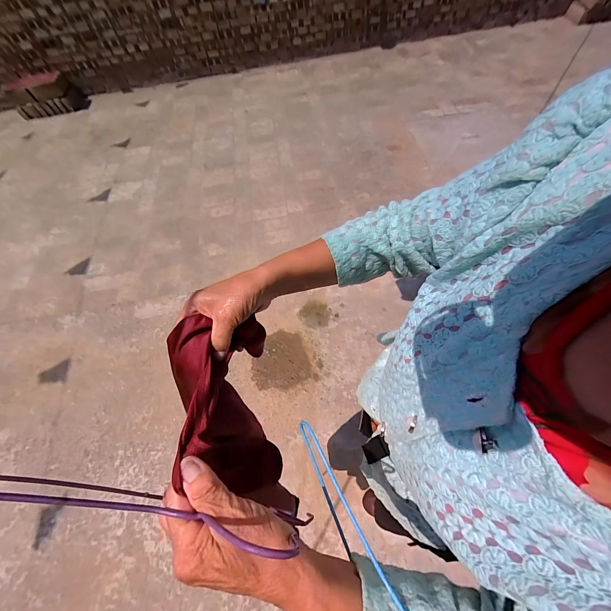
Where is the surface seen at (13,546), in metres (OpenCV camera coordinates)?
(-1.082, 0.891, 1.040)

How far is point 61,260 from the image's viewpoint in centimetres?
170.1

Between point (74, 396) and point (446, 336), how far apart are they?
5.281 feet

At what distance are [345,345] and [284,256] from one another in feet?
3.39

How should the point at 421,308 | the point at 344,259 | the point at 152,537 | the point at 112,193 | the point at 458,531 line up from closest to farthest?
1. the point at 458,531
2. the point at 421,308
3. the point at 344,259
4. the point at 152,537
5. the point at 112,193

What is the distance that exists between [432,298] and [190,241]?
5.598 ft

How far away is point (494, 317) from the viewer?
0.20m

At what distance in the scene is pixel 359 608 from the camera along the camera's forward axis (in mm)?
193

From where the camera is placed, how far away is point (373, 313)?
1422 millimetres

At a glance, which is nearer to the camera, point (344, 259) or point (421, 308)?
point (421, 308)

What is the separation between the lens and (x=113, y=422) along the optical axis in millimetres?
1215

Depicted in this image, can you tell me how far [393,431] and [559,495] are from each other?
0.17 metres

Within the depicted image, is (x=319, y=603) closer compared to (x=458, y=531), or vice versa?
(x=319, y=603)

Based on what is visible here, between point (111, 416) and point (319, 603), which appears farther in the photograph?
point (111, 416)

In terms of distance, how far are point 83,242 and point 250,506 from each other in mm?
2050

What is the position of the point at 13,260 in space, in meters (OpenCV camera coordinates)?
(-1.741, -0.269, 1.675)

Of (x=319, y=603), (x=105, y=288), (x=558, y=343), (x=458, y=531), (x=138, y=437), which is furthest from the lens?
(x=105, y=288)

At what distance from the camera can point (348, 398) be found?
1201mm

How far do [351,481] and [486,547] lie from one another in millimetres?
1006

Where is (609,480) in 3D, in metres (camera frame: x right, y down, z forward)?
(0.146, 0.084, 0.135)

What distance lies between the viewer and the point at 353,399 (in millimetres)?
1203

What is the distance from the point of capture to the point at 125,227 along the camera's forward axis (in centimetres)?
175.8

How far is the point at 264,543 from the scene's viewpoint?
18.8 centimetres
